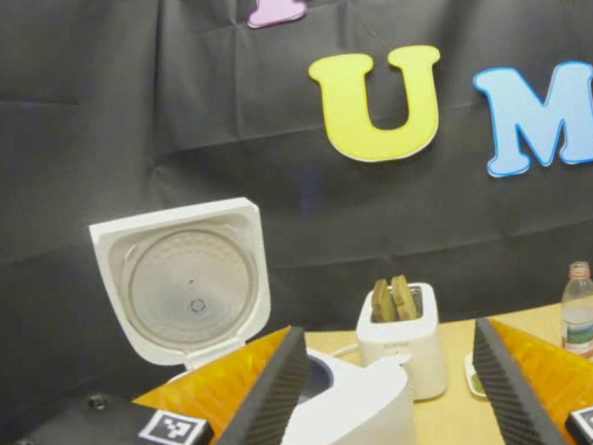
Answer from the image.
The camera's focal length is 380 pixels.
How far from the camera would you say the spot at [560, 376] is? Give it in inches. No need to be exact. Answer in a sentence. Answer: The distance from the camera to the spot at [560, 376] is 4 inches.
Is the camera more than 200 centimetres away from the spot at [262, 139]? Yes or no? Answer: No.
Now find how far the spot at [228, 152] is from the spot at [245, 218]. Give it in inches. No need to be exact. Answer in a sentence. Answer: The spot at [245, 218] and the spot at [228, 152] sit about 22 inches from each other.
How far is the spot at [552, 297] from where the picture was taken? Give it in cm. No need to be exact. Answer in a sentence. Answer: The camera sees the spot at [552, 297] at a depth of 83 centimetres.
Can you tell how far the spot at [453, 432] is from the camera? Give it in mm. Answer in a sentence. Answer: The range from the camera to the spot at [453, 432] is 472 millimetres.
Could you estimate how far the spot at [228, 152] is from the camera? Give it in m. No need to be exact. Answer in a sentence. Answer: The range from the camera to the spot at [228, 152] is 1.06 metres.
